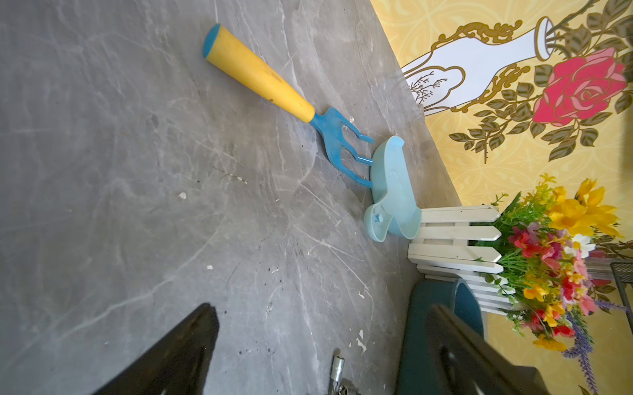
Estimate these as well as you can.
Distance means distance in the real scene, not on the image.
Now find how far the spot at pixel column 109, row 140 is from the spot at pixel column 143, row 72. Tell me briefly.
47 mm or so.
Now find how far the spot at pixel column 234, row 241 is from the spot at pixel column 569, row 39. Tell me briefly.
552 mm or so.
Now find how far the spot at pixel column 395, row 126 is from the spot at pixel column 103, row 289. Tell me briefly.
398 mm or so.
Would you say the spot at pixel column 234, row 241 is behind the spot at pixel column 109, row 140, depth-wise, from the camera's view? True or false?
true
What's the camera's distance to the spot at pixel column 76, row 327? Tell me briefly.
Estimated at 110 mm.
